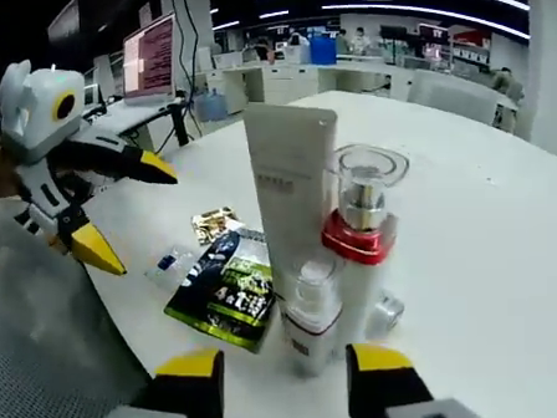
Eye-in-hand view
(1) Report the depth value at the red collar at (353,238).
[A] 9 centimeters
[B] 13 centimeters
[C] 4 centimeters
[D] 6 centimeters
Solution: B
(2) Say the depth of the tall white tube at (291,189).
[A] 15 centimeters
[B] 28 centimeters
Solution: A
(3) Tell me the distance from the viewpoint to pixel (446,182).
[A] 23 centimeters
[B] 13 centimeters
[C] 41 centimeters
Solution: C
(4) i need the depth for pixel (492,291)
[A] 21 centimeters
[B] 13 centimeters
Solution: A
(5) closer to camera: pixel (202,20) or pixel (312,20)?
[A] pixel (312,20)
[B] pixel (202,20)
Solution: B
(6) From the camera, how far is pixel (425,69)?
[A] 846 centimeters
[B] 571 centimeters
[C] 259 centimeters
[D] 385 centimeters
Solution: C
